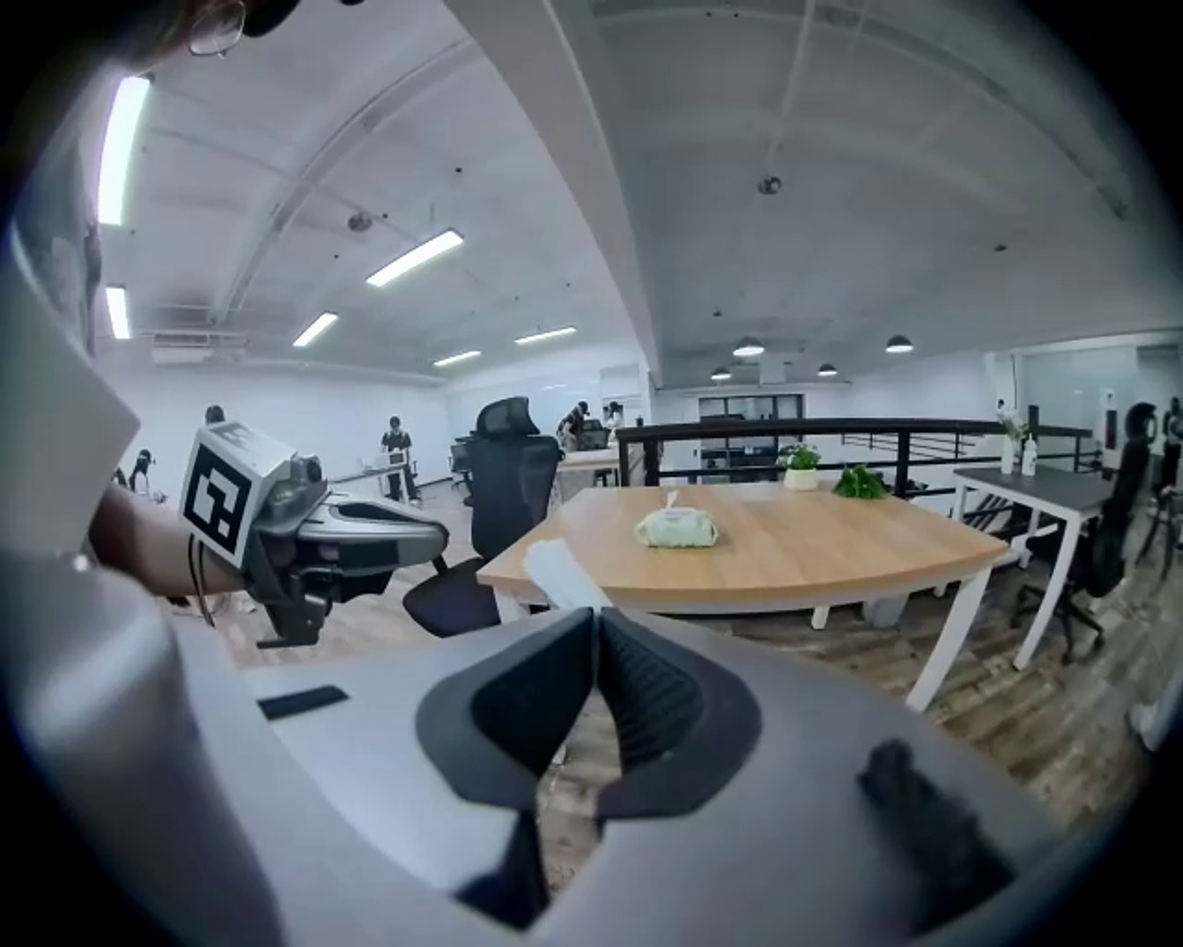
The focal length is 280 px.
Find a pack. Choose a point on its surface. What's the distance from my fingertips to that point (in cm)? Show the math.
Where the fingertips would meet: at (578, 606), depth ≈ 10.7 cm
Pack: at (677, 526), depth ≈ 56.3 cm
Ahead = object depth − fingertip depth = 56.3 − 10.7 = 45.6 cm
Right of the fingertips ≈ 17.6 cm
Down from the fingertips ≈ 5.3 cm
Total distance = √(ahead² + right² + down²) = √(45.6² + 17.6² + 5.3²) = 49.2 cm
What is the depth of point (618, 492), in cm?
112.3
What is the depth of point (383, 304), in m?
3.710
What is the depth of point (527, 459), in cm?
118.1
